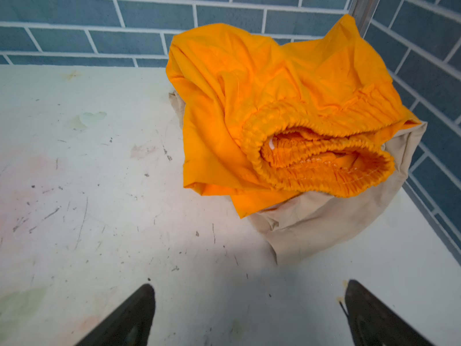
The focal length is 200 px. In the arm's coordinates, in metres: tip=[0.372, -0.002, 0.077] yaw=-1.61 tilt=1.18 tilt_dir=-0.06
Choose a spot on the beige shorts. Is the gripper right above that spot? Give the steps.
Beige shorts: pixel (324, 221)
Going straight down, the gripper lands at: (238, 315)
Gap right in the picture ≈ 0.087 m
Gap up in the picture ≈ 0.076 m
Picture right, in the arm's axes = (cos(yaw), sin(yaw)) = (cos(-1.61), sin(-1.61)) = (-0.039, -0.999)
Picture up, in the arm's axes = (-sin(yaw), cos(yaw)) = (0.999, -0.039)
Move = gap right × picture right + gap up × picture up = 0.087 × (-0.039, -0.999) + 0.076 × (0.999, -0.039) = (0.073, -0.090) m
Target = tip + move = (0.372, -0.002) + (0.073, -0.090) = (0.445, -0.092) m
Length of the move = √(0.073² + (-0.090)²) = 0.116 m
Lined up (within 0.02 m)? 0.116 ≥ 0.02, so no
